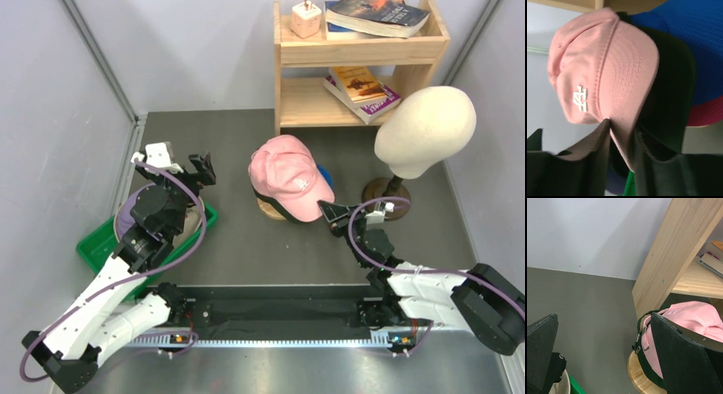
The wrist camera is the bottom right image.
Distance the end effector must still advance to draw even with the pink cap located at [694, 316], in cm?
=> The pink cap located at [694, 316] is 7.3 cm ahead.
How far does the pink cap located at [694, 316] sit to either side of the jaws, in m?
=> Roughly 0.161 m right for the pink cap located at [694, 316].
